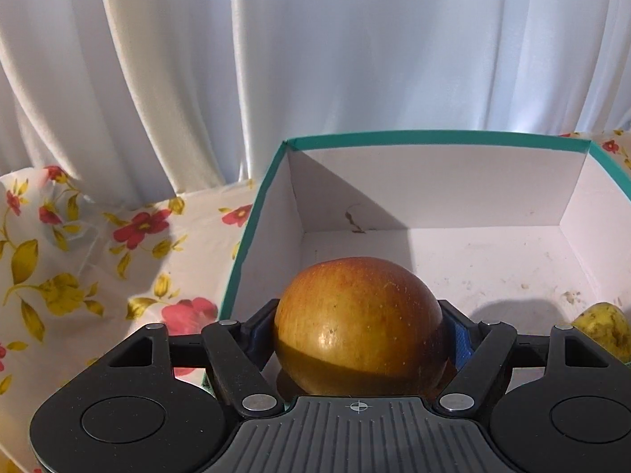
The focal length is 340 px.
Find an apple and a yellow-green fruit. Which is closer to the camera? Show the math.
Apple: pixel (357, 323), depth ≈ 9.5 cm
Yellow-green fruit: pixel (607, 330), depth ≈ 17.2 cm
Comparison: 9.5 < 17.2
Closer: apple
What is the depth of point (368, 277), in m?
0.106
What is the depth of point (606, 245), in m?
0.241
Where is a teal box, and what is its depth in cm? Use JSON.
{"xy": [446, 137], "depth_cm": 26.5}
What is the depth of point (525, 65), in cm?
36.9
